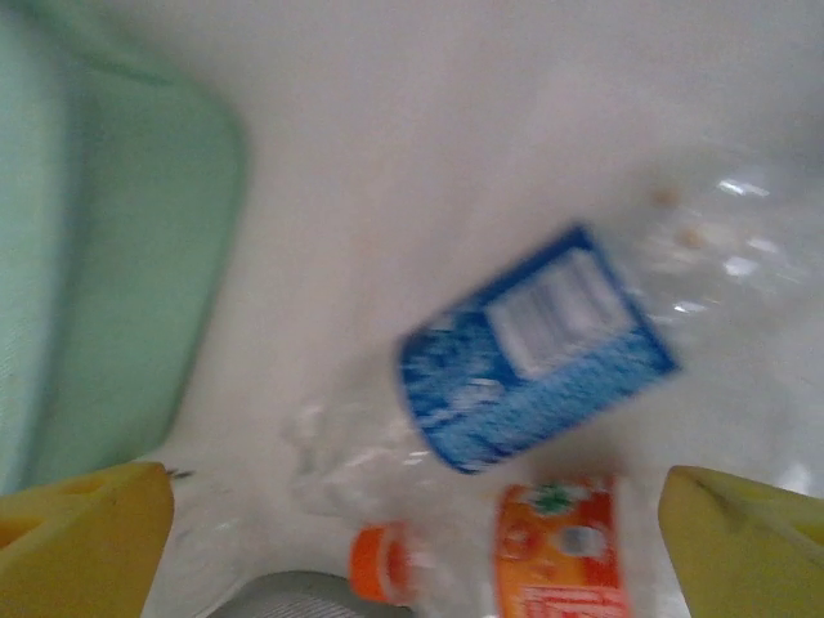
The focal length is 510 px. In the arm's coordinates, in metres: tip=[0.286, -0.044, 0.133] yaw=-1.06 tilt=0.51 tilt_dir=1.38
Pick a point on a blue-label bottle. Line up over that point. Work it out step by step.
Blue-label bottle: at (534, 348)
Spot straight below the gripper: (501, 391)
Gap right in the picture ≈ 0.010 m
Gap up in the picture ≈ 0.014 m
Picture right, in the arm's axes = (cos(yaw), sin(yaw)) = (cos(-1.06), sin(-1.06)) = (0.489, -0.872)
Picture up, in the arm's axes = (-sin(yaw), cos(yaw)) = (0.872, 0.489)
Move = gap right * picture right + gap up * picture up = 0.010 * (0.489, -0.872) + 0.014 * (0.872, 0.489) = (0.017, -0.002) m
New position = tip + move = (0.286, -0.044) + (0.017, -0.002) = (0.303, -0.046) m
Length of the move = sqrt(0.017^2 + (-0.002)^2) = 0.017 m
Already lined up (within 0.02 m)? 0.017 < 0.02, so yes
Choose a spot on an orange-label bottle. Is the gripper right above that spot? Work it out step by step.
Orange-label bottle: at (556, 574)
Spot straight below the gripper: (501, 391)
Gap right in the picture ≈ 0.019 m
Gap up in the picture ≈ -0.059 m
Picture right, in the arm's axes = (cos(yaw), sin(yaw)) = (cos(-1.06), sin(-1.06)) = (0.489, -0.872)
Picture up, in the arm's axes = (-sin(yaw), cos(yaw)) = (0.872, 0.489)
Move = gap right * picture right + gap up * picture up = 0.019 * (0.489, -0.872) + (-0.059) * (0.872, 0.489) = (-0.042, -0.045) m
New position = tip + move = (0.286, -0.044) + (-0.042, -0.045) = (0.244, -0.089) m
Length of the move = sqrt((-0.042)^2 + (-0.045)^2) = 0.062 m
Lined up (within 0.02 m)? 0.062 >= 0.02, so no
